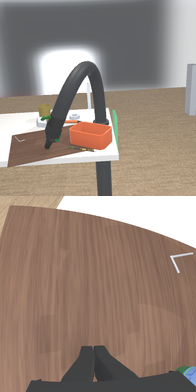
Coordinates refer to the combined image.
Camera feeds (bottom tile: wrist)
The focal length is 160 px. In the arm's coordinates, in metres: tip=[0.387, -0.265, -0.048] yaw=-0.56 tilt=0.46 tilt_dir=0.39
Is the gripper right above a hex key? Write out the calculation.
Hex key: pixel (173, 261)
Where the gripper would land: (90, 355)
Gap right in the picture ≈ 0.128 m
Gap up in the picture ≈ 0.112 m
Picture right, in the arm's axes = (cos(yaw), sin(yaw)) = (cos(-0.56), sin(-0.56)) = (0.847, -0.531)
Picture up, in the arm's axes = (-sin(yaw), cos(yaw)) = (0.531, 0.847)
Move = gap right × picture right + gap up × picture up = 0.128 × (0.847, -0.531) + 0.112 × (0.531, 0.847) = (0.168, 0.027) m
New position = tip + move = (0.387, -0.265) + (0.168, 0.027) = (0.555, -0.238) m
Length of the move = √(0.168² + 0.027²) = 0.170 m
Lined up (within 0.02 m)? 0.170 ≥ 0.02, so no
